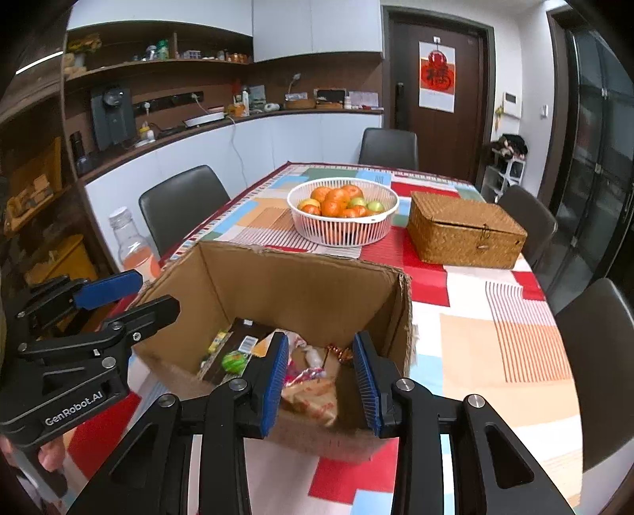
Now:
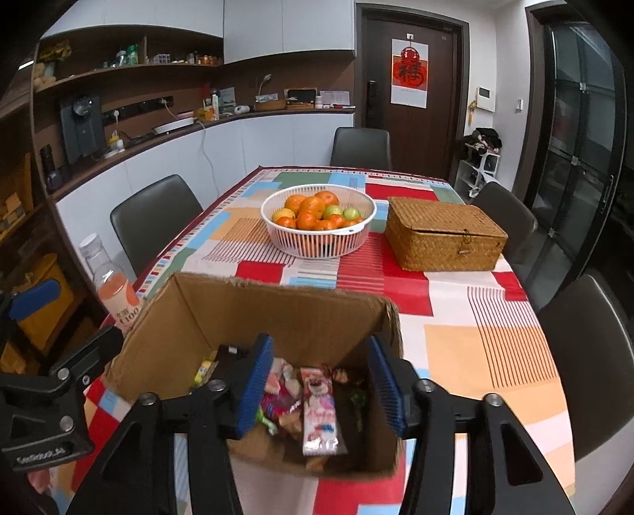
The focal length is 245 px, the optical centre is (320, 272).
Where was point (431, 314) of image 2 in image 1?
[447, 305]
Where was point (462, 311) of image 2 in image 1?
[479, 305]
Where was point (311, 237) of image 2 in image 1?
[334, 224]
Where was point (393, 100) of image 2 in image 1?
[421, 103]
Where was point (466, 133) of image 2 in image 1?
[492, 138]
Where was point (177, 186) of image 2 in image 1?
[206, 176]
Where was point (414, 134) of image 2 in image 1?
[441, 138]
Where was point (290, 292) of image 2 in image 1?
[307, 259]
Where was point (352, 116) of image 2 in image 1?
[380, 117]
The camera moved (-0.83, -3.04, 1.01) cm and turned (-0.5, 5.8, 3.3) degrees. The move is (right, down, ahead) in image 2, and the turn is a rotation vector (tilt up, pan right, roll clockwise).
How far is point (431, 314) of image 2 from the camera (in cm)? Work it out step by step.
Same point in image 1: (447, 305)
Lens distortion: too large to triangulate
Depth by eye ≈ 37.6 cm
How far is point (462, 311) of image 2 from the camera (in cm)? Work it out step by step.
Same point in image 1: (479, 305)
Lens distortion: too large to triangulate
Depth by eye ≈ 37.7 cm
